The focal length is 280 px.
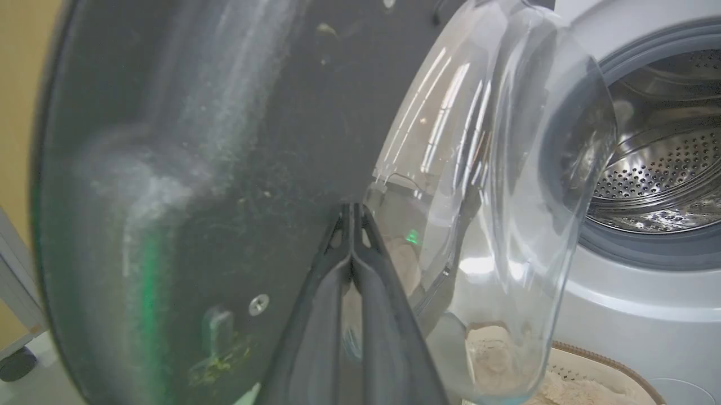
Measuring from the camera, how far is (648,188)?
62.8cm

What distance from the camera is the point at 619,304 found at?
0.44 metres

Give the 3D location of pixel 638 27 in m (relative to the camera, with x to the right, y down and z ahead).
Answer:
(0.343, -0.204, 0.312)

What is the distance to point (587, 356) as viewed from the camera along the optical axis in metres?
0.45

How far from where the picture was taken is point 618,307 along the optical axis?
436 mm

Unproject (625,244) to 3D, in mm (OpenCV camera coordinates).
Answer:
(423, 81, 418)

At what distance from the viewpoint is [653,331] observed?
41.8 centimetres

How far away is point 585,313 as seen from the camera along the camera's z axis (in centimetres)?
46.8

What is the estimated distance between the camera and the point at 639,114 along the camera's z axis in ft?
1.99

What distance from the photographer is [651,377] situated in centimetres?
44.4

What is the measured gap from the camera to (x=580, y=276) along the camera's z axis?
1.524 ft

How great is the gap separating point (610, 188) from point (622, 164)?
0.07m

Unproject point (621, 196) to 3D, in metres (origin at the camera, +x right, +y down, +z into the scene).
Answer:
(0.663, 0.005, 0.669)
